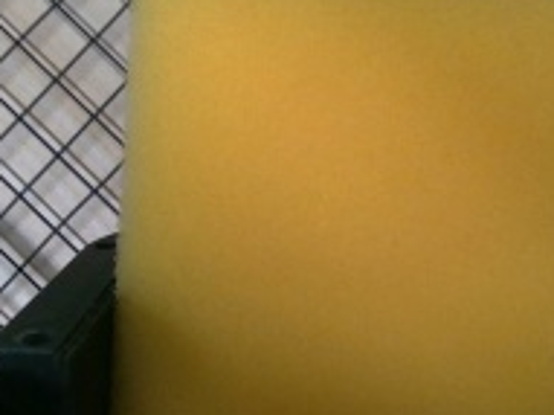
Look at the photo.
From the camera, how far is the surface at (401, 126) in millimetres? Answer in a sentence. The surface at (401, 126) sits about 67 mm away.
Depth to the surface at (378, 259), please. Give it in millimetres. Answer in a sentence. I'd say 68 mm.
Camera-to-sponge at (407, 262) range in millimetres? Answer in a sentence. It's 67 mm away.
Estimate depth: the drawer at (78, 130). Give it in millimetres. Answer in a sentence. The camera can't see the drawer from here.
